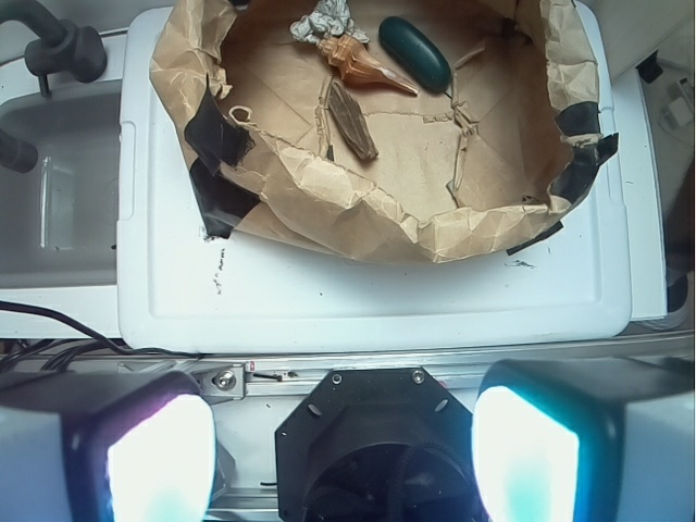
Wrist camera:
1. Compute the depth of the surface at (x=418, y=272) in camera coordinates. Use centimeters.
28.1
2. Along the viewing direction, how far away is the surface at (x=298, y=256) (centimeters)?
28.4
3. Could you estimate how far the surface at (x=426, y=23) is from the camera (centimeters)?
28.8
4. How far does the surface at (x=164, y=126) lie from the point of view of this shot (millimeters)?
291
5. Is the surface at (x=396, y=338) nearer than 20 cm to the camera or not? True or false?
False
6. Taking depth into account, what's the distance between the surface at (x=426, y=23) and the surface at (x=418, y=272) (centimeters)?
20.8
